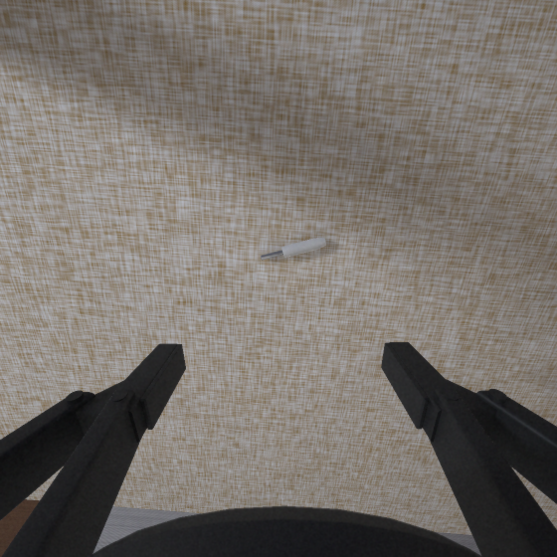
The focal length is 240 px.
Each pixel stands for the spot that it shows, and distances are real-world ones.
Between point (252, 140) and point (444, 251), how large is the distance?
165 millimetres

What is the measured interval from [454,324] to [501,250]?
0.068 metres

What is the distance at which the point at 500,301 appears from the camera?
0.651ft

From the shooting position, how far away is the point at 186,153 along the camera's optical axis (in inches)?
6.70

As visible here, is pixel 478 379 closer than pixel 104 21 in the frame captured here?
No

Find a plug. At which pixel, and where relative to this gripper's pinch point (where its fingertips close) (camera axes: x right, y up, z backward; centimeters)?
[297,248], offset (1.2, 5.9, -6.7)

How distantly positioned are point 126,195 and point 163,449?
0.265 meters

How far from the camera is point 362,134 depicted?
163 millimetres

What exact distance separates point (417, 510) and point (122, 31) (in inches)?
20.48

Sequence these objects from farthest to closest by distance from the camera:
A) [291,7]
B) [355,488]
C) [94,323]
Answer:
1. [355,488]
2. [94,323]
3. [291,7]

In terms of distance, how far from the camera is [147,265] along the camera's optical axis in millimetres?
198

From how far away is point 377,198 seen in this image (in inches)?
6.92

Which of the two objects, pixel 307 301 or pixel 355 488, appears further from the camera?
pixel 355 488

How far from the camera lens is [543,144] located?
0.530 feet

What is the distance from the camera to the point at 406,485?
0.898ft

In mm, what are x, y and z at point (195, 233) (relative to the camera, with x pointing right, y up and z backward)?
(-65, 35, -188)

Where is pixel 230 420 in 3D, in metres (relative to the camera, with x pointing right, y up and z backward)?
(-0.050, -0.147, -0.250)

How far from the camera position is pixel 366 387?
0.231 m
